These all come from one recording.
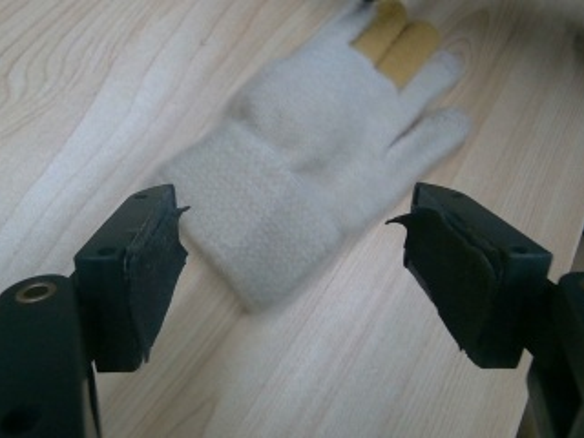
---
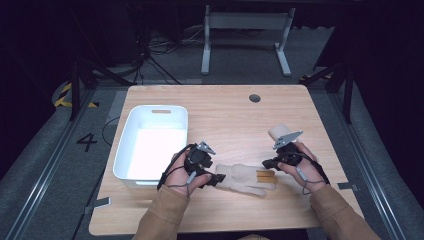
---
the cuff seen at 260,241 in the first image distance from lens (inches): 6.4
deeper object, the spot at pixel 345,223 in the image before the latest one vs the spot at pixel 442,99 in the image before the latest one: spot at pixel 442,99 in the image before the latest one
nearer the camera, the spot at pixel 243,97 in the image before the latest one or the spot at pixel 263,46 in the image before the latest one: spot at pixel 243,97 in the image before the latest one
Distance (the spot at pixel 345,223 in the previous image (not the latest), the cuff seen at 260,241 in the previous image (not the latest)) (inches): 1.7
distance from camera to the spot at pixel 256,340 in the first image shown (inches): 6.5
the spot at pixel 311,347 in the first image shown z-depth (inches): 6.8
